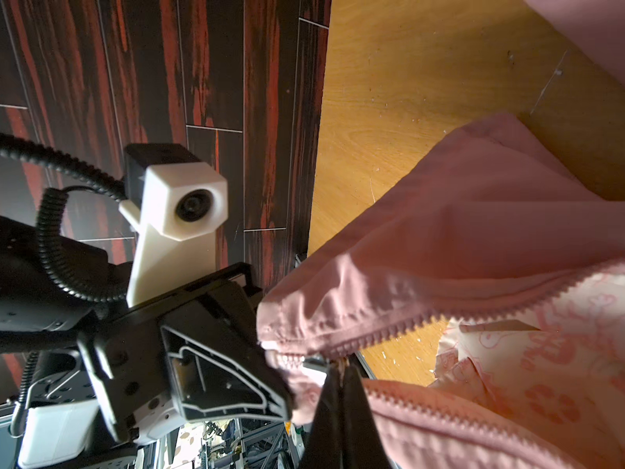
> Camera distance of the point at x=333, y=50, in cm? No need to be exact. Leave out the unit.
50
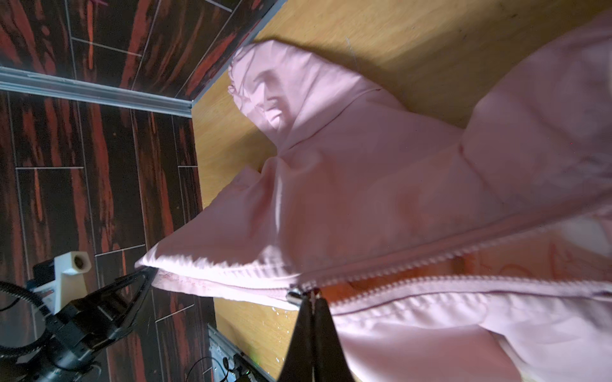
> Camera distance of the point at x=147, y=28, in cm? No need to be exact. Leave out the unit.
42
